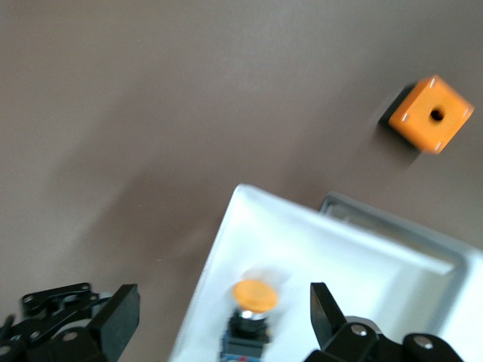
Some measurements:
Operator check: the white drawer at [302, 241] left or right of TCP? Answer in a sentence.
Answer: The answer is right.
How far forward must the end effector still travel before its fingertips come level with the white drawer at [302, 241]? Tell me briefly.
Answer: 8.8 centimetres forward.
